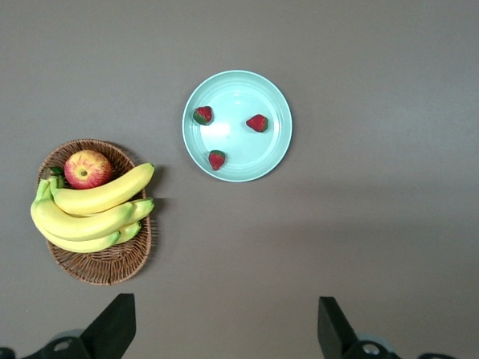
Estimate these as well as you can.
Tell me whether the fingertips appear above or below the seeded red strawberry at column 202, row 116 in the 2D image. below
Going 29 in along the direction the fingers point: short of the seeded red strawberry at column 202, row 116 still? no
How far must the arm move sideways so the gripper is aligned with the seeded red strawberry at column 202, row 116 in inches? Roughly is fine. 3 in left
